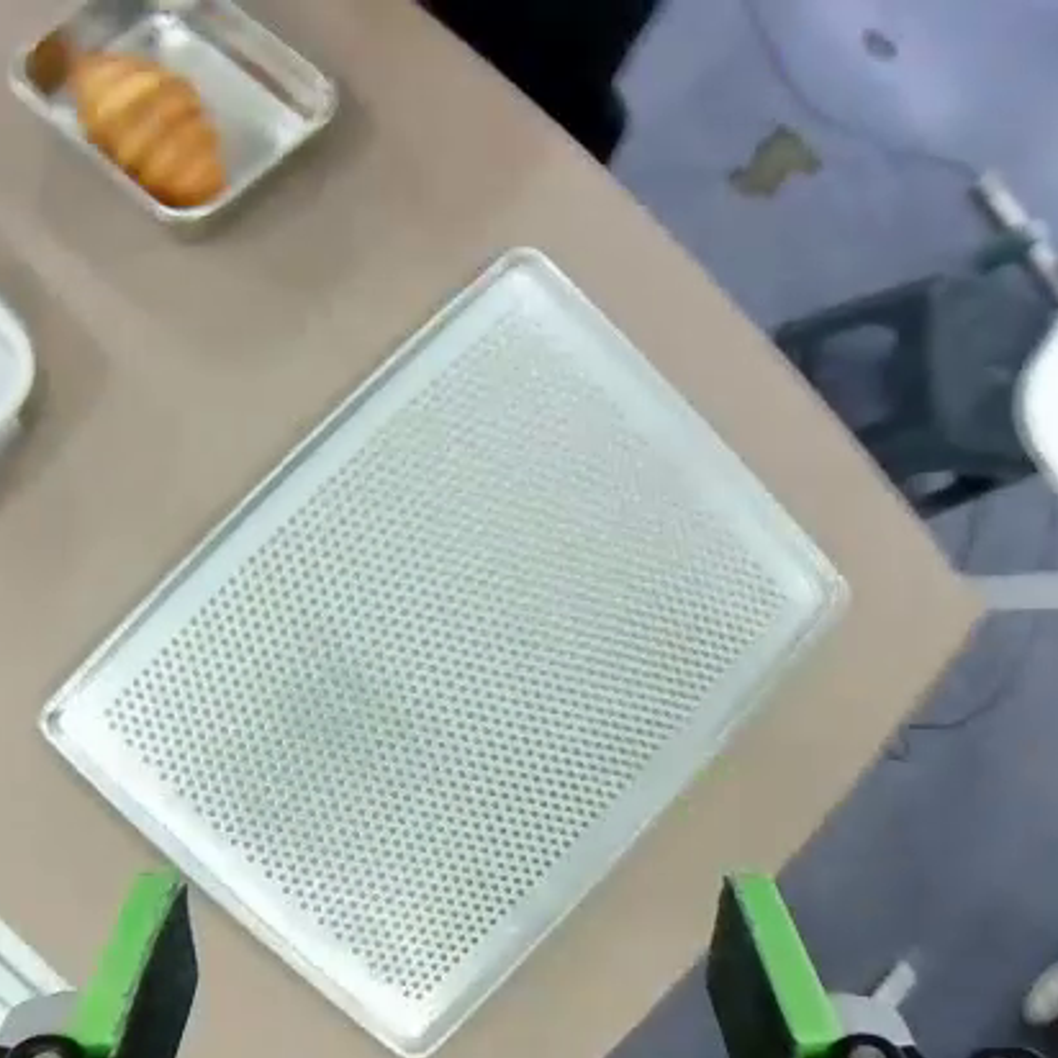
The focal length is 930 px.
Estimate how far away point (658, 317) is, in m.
0.56
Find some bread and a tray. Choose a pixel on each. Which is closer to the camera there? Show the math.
Bread: pixel (142, 114), depth ≈ 46.1 cm
Tray: pixel (507, 602), depth ≈ 54.3 cm
Comparison: 46.1 < 54.3
Closer: bread
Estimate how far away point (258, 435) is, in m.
0.52
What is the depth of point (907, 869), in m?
1.56
